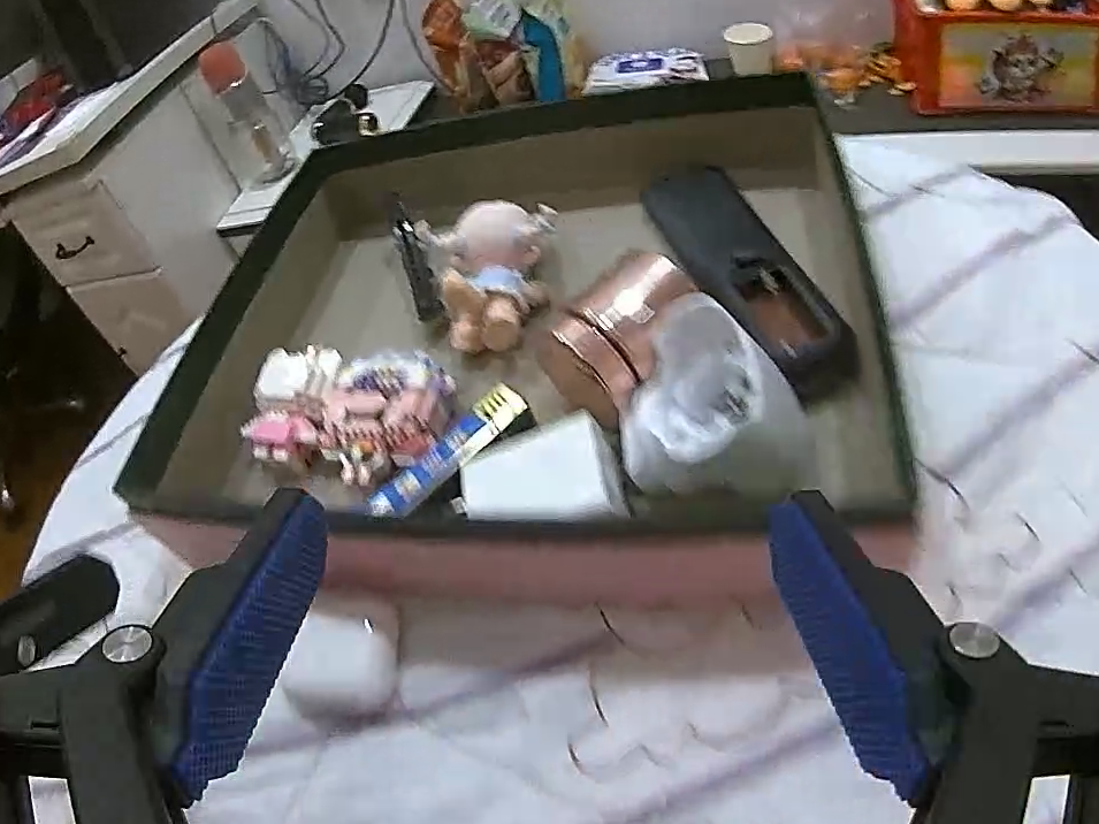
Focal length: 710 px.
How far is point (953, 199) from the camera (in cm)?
29.9
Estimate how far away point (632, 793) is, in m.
0.171
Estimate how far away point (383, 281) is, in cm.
37.3
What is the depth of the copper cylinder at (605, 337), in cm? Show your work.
Actual size ≈ 6.4 cm
Edges: (568, 402), (656, 253)
Apparent size = sqrt((656 - 568)^2 + (402 - 253)^2) = 173 px
Distance = focal length * actual size / apparent size = 710 * 6.4 / 173 = 26.3 cm
